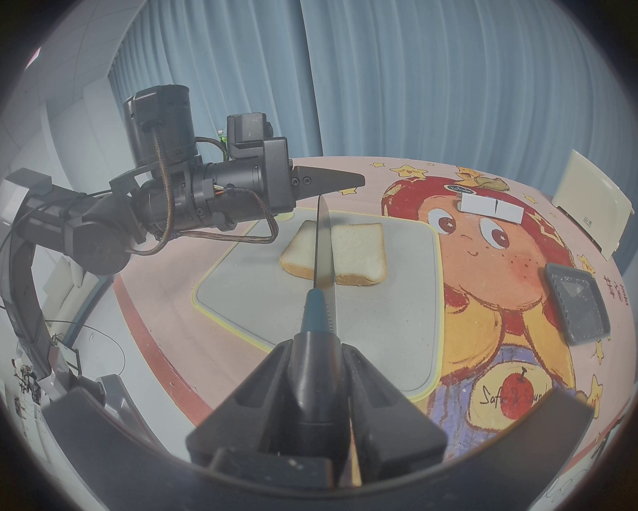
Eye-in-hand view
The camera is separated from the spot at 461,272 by 0.149 metres.
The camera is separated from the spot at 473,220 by 0.199 metres.
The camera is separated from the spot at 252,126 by 0.121 metres.
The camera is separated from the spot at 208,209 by 0.120 metres.
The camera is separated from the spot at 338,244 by 0.180 metres.
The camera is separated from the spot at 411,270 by 0.159 metres.
